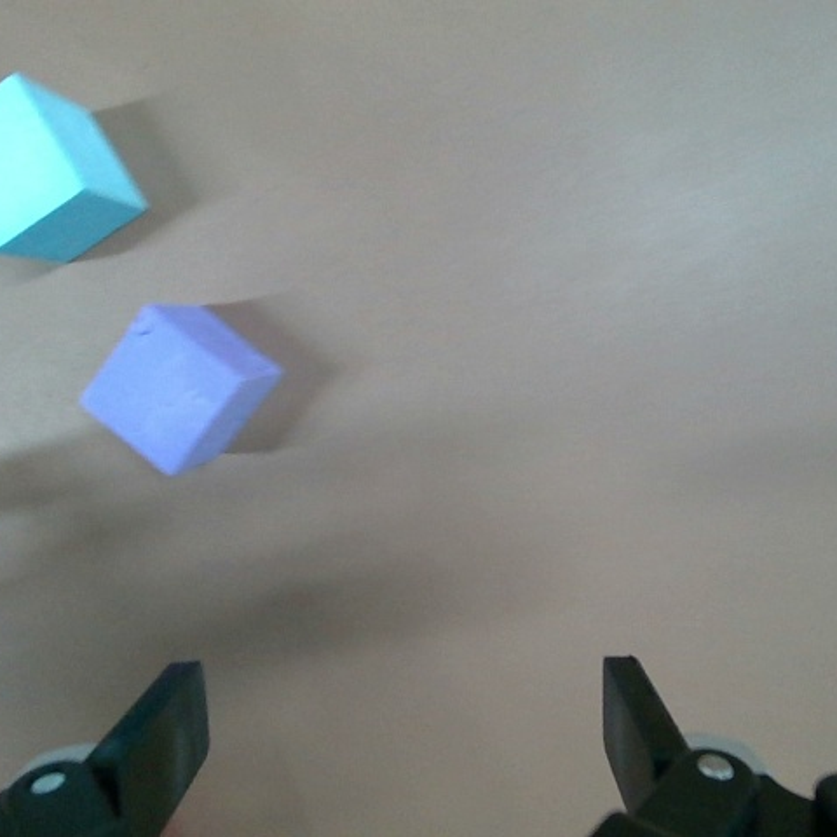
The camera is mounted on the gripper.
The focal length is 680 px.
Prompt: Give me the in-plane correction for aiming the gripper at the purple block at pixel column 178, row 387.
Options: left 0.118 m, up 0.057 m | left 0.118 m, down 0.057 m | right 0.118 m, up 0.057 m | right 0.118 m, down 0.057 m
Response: left 0.118 m, up 0.057 m

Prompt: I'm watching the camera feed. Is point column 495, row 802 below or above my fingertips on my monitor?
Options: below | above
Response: below

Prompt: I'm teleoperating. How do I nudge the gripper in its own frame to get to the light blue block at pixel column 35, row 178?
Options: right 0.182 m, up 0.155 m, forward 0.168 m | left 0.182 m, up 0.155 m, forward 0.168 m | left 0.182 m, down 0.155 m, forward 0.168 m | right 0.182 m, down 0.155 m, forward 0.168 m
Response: left 0.182 m, up 0.155 m, forward 0.168 m

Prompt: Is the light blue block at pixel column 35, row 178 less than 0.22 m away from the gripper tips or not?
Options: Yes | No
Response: No

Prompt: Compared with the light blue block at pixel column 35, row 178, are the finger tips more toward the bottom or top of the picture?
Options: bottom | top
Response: bottom

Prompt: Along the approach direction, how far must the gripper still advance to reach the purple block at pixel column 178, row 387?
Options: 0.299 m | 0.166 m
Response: 0.166 m

